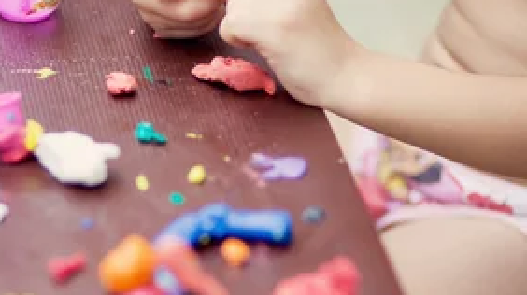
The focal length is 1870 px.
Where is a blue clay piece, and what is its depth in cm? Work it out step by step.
Position in the image: (232, 224)
Edges: (156, 238), (292, 224)
Size in the image = √((292 - 156)² + (238 - 224)²) = 137 px
Real size ≈ 6.0 cm
Distance = focal length · real size / size in the image = 1870 · 6.0 / 137 = 81.9 cm
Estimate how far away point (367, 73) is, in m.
0.93
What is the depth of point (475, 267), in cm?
100.0
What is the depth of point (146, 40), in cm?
96.5
